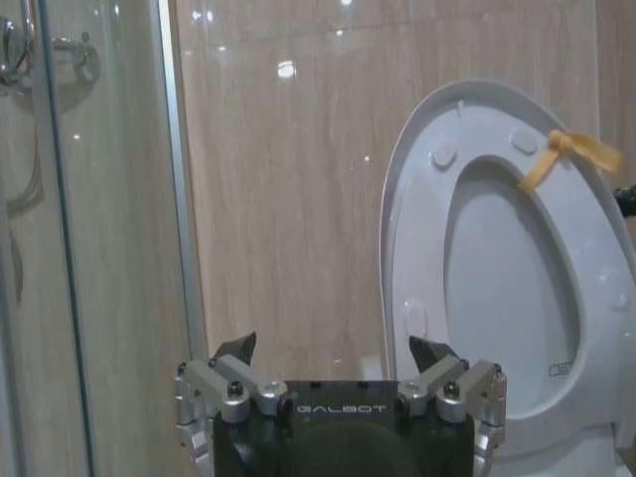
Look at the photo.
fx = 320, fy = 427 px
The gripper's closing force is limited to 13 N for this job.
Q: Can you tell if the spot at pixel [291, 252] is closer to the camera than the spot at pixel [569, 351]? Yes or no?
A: No.
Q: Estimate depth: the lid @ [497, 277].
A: 55.5 cm.
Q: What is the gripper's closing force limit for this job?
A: The closing force limit is 13 N.
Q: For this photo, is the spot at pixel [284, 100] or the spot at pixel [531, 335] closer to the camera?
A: The spot at pixel [531, 335].
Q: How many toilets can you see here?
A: There is one toilet.
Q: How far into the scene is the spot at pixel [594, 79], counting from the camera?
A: 84.9 cm.
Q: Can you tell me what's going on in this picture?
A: A robot gripper is in a bathroom with beige wall tiles, facing a toilet with its seat raised and a yellowish ribbon tied to it, with a glass shower panel on the left.
